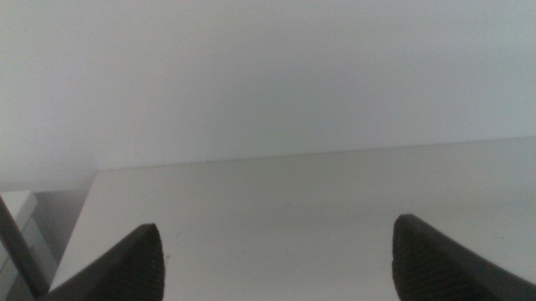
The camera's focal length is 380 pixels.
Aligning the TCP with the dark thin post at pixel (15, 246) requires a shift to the left.
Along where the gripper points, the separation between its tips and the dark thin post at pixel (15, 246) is 24 cm.
